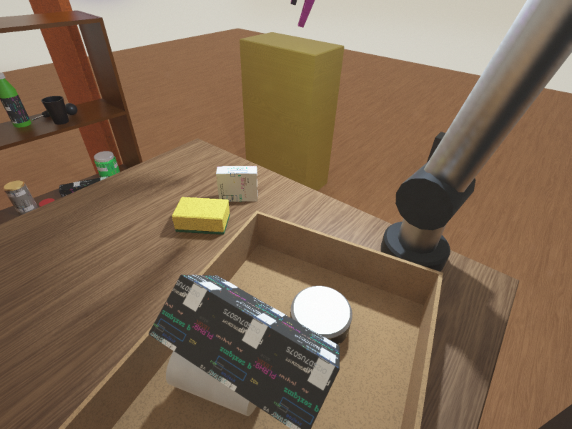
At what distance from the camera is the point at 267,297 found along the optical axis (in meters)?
0.511

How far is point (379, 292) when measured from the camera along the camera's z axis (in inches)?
20.60

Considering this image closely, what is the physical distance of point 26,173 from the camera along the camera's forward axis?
2.074m

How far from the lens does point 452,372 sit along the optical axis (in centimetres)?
43.0

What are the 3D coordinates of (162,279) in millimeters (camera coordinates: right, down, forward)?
(-199, 106, 535)

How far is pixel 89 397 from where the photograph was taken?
12.79 inches

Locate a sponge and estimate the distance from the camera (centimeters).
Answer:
(201, 216), 60.0 centimeters

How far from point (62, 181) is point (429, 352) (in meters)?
2.262

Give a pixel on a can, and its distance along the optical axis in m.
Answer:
[323,312], 0.451 m

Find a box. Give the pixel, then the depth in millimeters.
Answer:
(249,347), 285 millimeters

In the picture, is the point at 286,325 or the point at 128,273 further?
the point at 128,273

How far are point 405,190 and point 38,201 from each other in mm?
1438

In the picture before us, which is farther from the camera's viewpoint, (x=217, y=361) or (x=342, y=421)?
(x=342, y=421)

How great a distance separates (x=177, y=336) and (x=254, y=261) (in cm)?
27.6

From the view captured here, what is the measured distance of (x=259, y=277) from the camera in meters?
0.540

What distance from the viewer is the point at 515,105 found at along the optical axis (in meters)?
0.370

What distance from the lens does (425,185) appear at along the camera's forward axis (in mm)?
466

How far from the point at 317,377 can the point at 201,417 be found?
0.189 meters

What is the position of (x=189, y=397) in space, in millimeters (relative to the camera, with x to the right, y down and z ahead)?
(-115, 218, 394)

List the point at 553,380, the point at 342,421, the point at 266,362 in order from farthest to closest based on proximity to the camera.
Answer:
the point at 553,380 > the point at 342,421 > the point at 266,362
